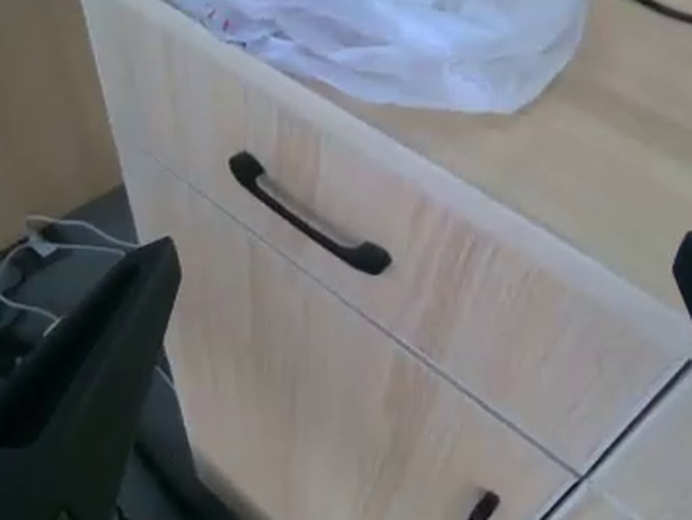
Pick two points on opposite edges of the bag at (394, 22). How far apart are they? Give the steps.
True size: about 20.2 cm
Edges: (202, 22), (583, 22)
Size in the image = 583 - 202 = 381 px
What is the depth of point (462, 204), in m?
0.310
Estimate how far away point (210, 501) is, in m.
1.107
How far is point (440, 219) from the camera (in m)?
0.326
